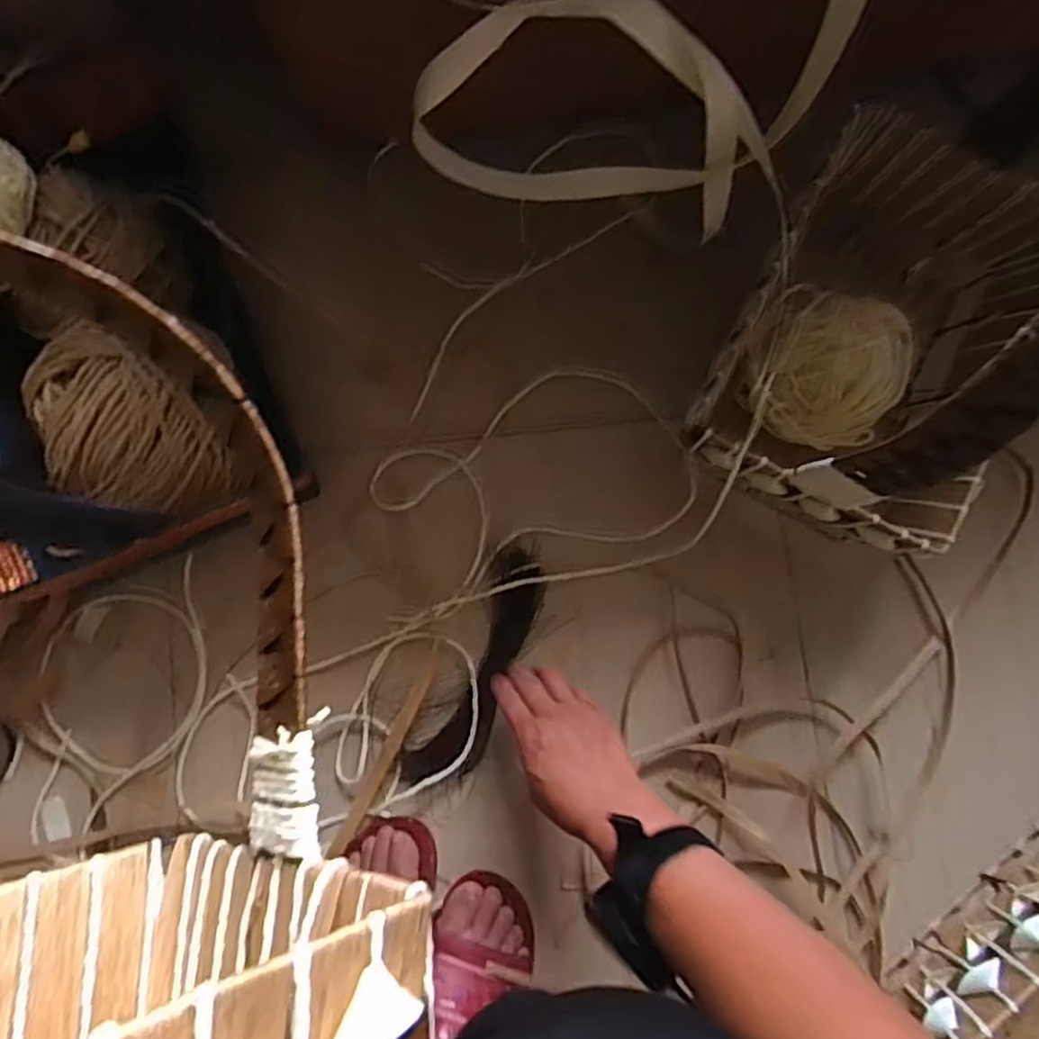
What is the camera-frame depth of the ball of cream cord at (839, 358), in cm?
65.4
